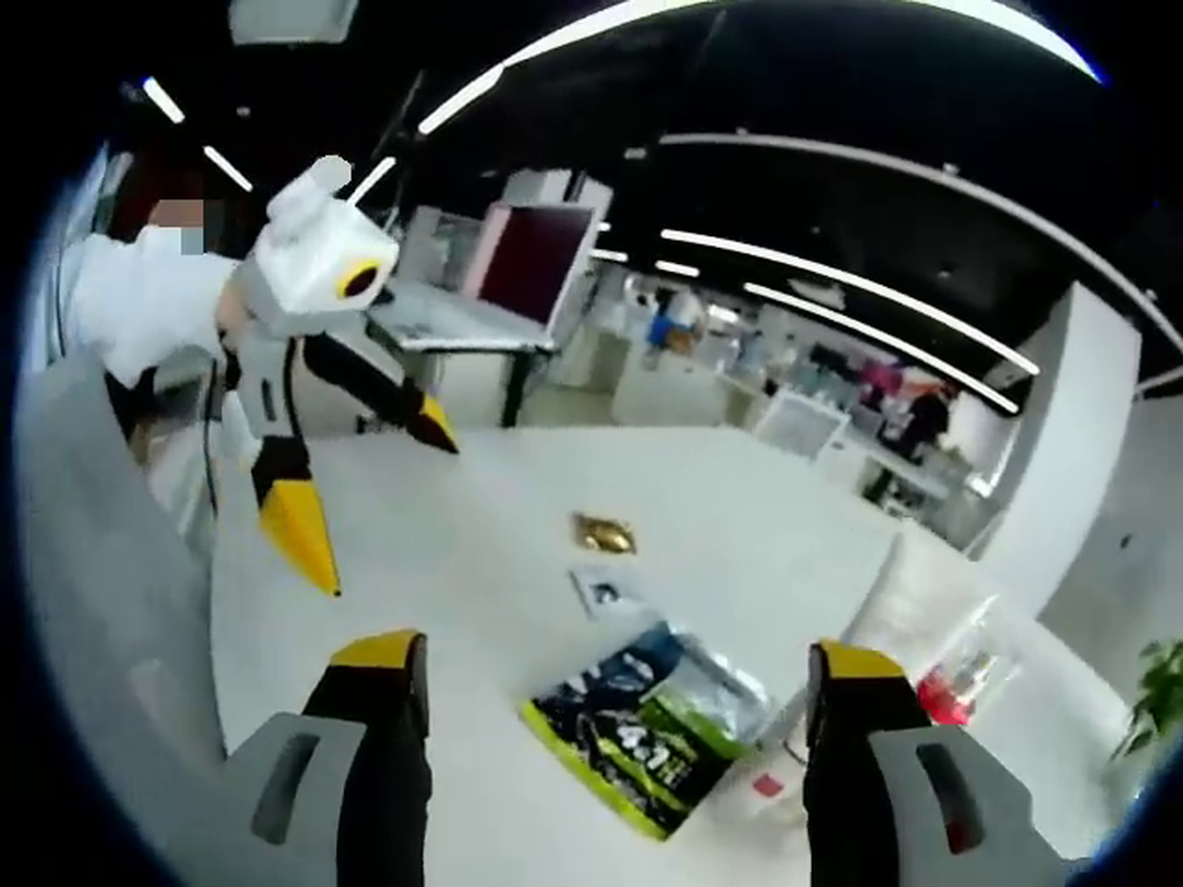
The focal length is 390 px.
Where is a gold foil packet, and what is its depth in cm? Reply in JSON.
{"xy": [601, 534], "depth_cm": 40.3}
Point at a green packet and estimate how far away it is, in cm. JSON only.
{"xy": [655, 721], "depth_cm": 21.2}
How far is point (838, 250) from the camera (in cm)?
309.0
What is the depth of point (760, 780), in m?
0.137
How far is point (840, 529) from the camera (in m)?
0.639
